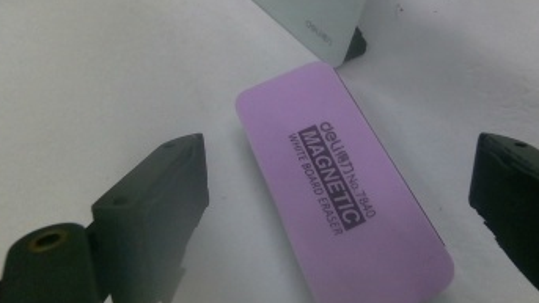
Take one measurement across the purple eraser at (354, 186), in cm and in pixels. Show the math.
Physical span: about 4.9 cm
Edges: (283, 222), (394, 167)
Apparent span = sqrt((394 - 283)^2 + (222 - 167)^2) = 124 px
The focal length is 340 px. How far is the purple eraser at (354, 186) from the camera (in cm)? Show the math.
Distance = focal length * physical span / apparent span = 340 * 4.9 / 124 = 13.4 cm
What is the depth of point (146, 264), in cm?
6.7
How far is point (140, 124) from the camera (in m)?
0.190
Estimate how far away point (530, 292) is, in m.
0.137
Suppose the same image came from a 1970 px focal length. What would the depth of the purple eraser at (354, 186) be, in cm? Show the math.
Distance = focal length * physical span / apparent span = 1970 * 4.9 / 124 = 77.8 cm
